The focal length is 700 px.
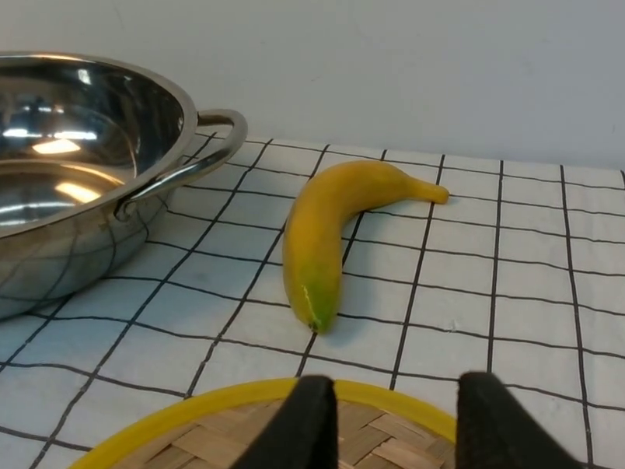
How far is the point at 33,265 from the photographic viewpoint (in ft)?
1.122

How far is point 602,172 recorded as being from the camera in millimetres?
496

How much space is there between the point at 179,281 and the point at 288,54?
0.200 metres

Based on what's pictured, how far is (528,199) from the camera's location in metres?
0.466

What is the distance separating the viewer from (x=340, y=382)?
32.2 cm

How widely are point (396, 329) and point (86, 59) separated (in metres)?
0.274

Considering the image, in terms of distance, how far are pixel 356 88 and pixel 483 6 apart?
0.106 metres

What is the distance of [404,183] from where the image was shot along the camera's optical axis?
462 mm

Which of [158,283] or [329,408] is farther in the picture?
[158,283]

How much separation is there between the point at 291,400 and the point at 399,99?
0.429 meters

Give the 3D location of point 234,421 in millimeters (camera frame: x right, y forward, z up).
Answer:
(-33, 304, -80)

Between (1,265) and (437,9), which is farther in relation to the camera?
(437,9)

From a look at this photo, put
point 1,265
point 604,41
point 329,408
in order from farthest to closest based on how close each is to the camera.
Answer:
point 604,41 > point 1,265 > point 329,408

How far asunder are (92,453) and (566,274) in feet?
0.859

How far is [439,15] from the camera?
1.538 ft

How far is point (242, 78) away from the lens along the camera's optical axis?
1.745 ft

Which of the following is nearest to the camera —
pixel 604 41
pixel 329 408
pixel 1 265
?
pixel 329 408

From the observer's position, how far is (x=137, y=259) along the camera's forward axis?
42.0 cm

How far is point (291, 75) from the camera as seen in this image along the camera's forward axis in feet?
1.707

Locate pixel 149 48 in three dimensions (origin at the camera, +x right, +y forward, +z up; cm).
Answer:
(-11.9, 53.7, 13.7)

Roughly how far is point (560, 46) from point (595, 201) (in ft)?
0.350

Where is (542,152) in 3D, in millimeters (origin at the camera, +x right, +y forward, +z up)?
(169, 506, 61)
